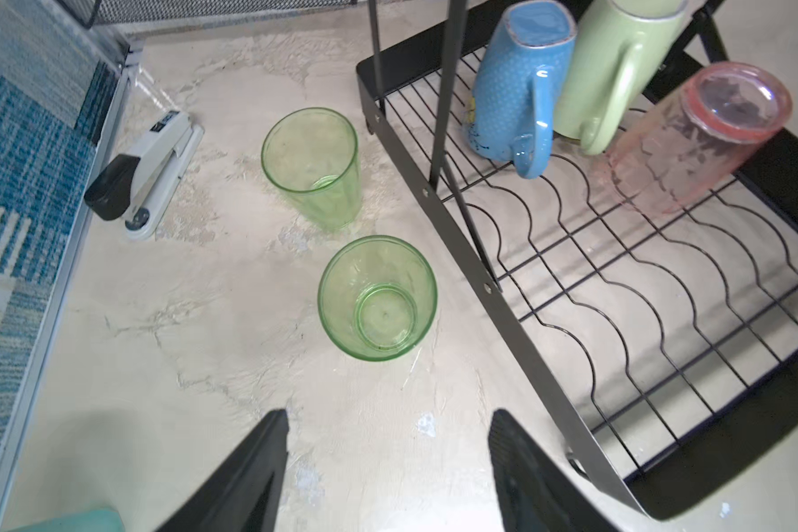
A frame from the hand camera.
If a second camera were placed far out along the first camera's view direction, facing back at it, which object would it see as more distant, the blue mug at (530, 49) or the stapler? the blue mug
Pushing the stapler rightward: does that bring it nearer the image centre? yes
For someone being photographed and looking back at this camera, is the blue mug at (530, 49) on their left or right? left
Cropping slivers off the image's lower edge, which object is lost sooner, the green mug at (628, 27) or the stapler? the stapler
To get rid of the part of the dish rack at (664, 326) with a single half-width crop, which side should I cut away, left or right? right
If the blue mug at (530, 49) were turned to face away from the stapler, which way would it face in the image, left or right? right
